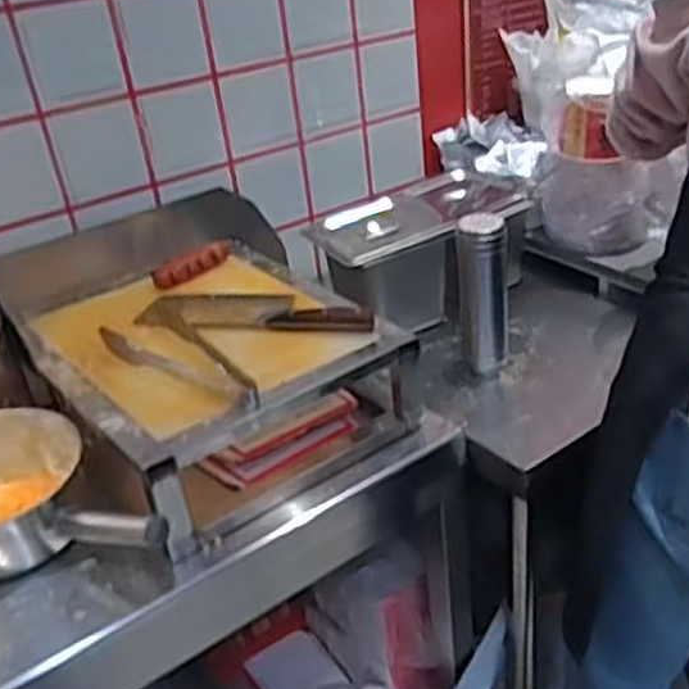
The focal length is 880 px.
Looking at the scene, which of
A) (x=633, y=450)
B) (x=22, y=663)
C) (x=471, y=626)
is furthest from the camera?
(x=471, y=626)

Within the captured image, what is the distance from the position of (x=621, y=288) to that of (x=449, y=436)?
1.350 feet

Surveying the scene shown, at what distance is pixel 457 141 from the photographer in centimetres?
145.5

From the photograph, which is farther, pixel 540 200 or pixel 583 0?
pixel 583 0

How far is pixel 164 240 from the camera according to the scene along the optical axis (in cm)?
123.3

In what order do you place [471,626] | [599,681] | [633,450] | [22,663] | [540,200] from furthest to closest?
[540,200] > [471,626] > [599,681] > [633,450] > [22,663]

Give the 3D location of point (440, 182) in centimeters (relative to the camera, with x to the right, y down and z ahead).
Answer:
(14.9, -24.2, 135.4)

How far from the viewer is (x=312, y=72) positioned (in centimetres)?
154.3

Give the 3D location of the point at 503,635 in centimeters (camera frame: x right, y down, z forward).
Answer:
(23.3, 42.9, 125.0)

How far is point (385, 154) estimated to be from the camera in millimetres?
1462

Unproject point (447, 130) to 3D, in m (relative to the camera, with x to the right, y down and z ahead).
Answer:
(0.172, -0.346, 1.467)

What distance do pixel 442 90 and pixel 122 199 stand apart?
1.782 feet

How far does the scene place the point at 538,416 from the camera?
41.66 inches

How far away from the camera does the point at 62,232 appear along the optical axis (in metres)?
1.196

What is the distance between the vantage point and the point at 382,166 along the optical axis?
1.468 meters

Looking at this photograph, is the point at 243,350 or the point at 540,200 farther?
the point at 540,200

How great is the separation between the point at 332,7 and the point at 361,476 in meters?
0.672

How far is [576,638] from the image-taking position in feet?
3.321

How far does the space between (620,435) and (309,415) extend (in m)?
0.364

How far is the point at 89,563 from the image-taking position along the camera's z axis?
3.047ft

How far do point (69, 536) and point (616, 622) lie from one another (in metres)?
0.606

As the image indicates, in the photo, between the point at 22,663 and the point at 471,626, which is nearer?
the point at 22,663

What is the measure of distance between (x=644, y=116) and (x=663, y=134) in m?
0.032
